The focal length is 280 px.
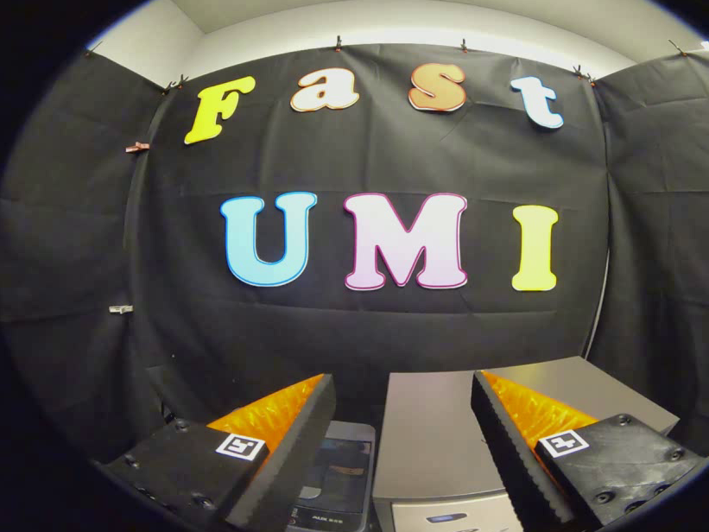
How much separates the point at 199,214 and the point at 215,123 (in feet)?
1.359

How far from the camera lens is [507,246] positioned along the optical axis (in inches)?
29.52

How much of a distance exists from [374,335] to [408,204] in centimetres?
45.2

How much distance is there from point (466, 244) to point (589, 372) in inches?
21.06

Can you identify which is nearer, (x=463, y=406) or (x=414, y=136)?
(x=463, y=406)

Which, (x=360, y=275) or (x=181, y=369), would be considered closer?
(x=360, y=275)

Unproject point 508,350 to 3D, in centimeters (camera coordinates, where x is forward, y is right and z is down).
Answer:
(76.2, 47.4, 31.2)

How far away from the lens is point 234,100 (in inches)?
33.32

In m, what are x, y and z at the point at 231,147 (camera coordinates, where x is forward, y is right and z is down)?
(0.851, -0.456, -0.468)

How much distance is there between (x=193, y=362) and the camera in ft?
2.975

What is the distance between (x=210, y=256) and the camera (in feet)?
2.855

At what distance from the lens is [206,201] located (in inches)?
34.15

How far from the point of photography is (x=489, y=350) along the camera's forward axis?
0.770 meters

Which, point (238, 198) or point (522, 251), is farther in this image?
point (238, 198)

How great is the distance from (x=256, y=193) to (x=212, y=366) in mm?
710

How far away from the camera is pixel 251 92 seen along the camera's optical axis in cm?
83.6

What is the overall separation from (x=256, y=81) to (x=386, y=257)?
0.942 meters

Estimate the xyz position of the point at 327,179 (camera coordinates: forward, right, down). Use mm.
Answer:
(812, -88, -296)

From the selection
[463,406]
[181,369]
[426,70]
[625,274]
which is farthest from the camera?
[181,369]

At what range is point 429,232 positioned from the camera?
782mm

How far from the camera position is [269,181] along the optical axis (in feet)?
2.740

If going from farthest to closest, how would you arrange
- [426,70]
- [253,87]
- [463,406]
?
[253,87] > [426,70] > [463,406]

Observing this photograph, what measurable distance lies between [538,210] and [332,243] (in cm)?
64.7
